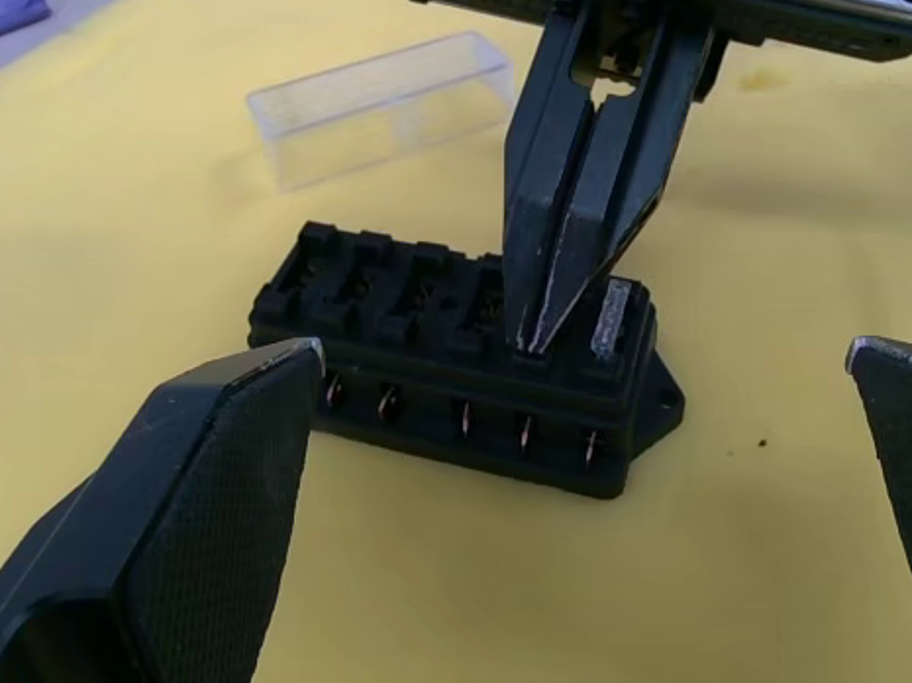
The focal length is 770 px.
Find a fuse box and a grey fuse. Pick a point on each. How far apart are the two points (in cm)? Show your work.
Fuse box: at (465, 352), depth ≈ 16.2 cm
Grey fuse: at (612, 315), depth ≈ 16.0 cm
Gap across the image ≈ 3.2 cm
Depth gap = 16.2 - 16.0 = 0.2 cm
Total distance = √(gap across the image² + depth gap²) = √(3.2² + 0.2²) = 3.2 cm
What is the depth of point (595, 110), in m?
0.157
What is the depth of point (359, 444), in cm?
18.4
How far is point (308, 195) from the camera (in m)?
0.262
